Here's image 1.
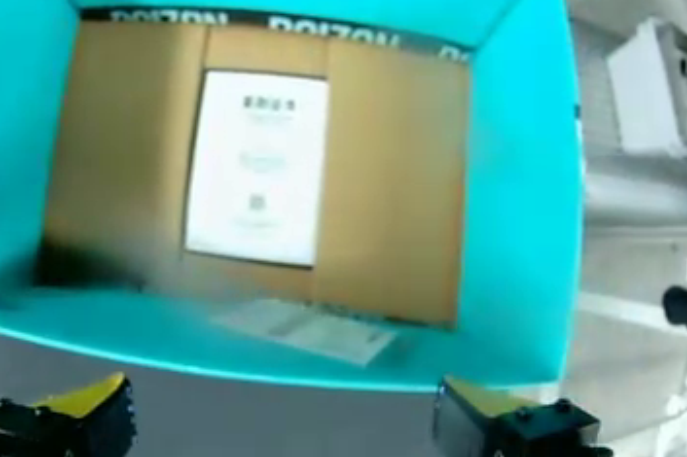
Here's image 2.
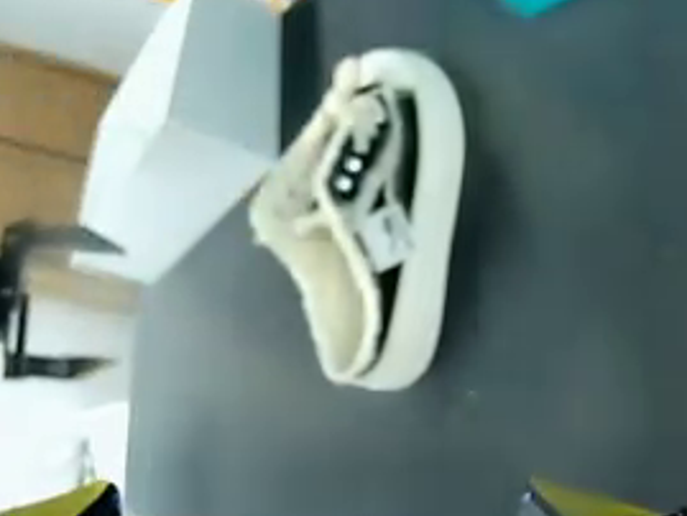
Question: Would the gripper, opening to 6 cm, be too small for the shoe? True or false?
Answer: True

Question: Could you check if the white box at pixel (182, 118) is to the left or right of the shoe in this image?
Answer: Left

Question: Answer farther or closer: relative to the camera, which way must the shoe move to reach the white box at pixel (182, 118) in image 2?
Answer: Farther

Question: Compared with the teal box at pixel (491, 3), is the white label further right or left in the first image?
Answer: Left

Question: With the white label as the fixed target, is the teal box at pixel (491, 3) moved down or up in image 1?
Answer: Down

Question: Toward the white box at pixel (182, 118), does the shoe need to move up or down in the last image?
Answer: Up

